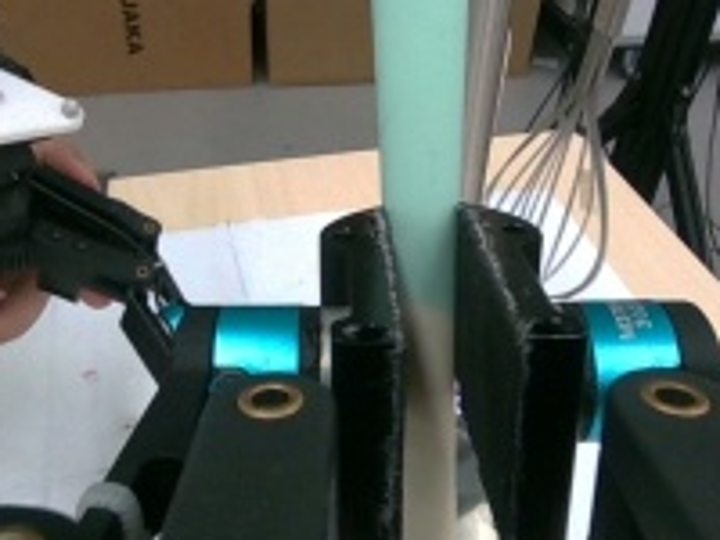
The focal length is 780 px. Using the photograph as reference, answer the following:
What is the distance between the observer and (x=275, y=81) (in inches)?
81.19

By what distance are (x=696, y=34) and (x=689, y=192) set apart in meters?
0.307

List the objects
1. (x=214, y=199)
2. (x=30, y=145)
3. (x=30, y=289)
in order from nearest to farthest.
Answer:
(x=30, y=145) < (x=30, y=289) < (x=214, y=199)

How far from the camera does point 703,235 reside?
1.535 metres

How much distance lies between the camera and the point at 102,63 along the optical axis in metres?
1.940

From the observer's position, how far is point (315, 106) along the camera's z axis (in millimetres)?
2012

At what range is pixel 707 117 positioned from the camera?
2.230 m

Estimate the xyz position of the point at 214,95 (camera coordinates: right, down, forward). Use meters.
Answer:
(-0.383, -0.459, 2.029)

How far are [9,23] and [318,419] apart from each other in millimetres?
2016

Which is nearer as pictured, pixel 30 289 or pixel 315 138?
pixel 30 289

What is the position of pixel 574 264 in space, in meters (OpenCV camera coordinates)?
(0.154, -0.004, 0.567)

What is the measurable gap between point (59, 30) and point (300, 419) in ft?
6.609

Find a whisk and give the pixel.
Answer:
(559, 160)

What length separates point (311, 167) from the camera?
66.2cm

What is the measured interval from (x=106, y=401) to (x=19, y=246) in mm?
174

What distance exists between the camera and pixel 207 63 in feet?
6.611

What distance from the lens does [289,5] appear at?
1.925 metres

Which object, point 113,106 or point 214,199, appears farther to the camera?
point 113,106
